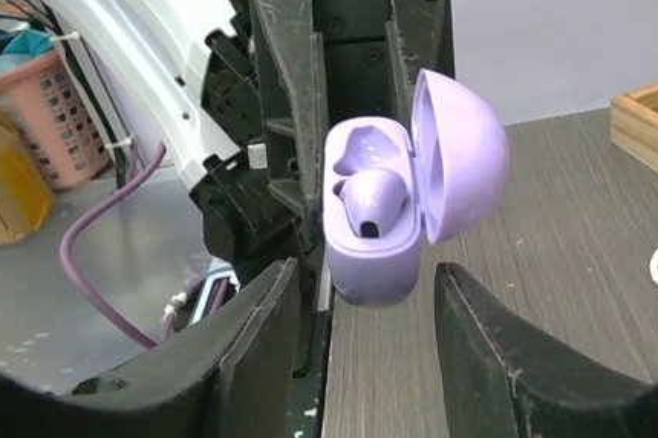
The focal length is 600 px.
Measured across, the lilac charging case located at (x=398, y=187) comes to 5 cm.
